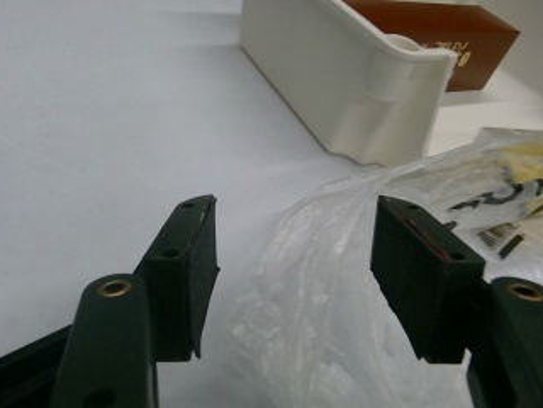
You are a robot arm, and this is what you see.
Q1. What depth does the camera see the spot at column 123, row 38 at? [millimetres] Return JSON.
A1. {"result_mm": 274}

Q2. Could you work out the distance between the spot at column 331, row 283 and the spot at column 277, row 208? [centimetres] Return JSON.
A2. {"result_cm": 5.1}

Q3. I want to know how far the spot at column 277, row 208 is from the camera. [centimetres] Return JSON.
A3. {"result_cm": 19.3}

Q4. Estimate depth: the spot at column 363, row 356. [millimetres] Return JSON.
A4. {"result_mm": 142}

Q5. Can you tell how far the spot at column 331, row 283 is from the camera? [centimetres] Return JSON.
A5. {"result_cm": 16.1}

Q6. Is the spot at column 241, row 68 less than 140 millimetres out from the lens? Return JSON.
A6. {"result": false}

